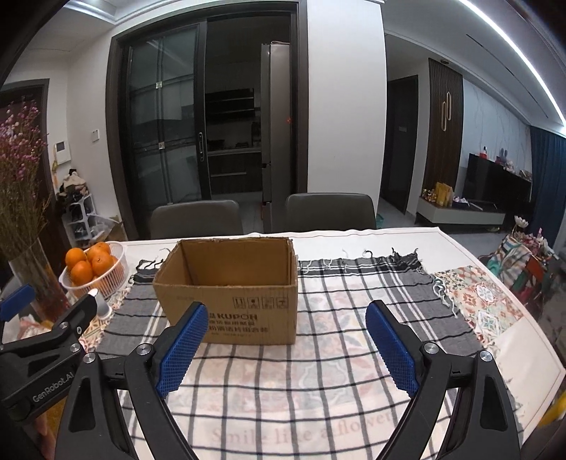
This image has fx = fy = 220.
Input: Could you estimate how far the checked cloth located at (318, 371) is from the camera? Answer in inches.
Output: Around 12.8 inches
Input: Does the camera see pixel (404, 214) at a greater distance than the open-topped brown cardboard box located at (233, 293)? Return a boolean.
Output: True
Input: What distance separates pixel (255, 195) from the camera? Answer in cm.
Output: Around 342.7 centimeters
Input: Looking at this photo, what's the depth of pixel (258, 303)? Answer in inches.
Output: Around 12.2 inches
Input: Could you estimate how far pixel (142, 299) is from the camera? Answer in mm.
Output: Around 456 millimeters
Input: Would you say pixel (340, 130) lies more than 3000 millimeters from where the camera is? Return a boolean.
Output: False
